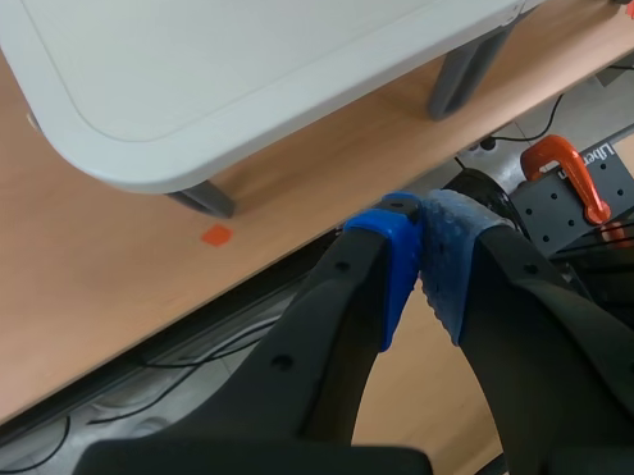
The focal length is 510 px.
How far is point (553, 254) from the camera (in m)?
0.473
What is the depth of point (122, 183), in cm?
26.8
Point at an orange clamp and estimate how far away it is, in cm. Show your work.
Pixel: (564, 155)
Endpoints: (529, 147), (608, 202)
Size in the image = sqrt((608 - 529)**2 + (202 - 147)**2) = 96 px
Physical size ~ 10.0 cm
Distance from the camera = focal length * physical size / size in the image = 510 * 10.0 / 96 = 53.1 cm
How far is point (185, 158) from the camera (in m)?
0.270
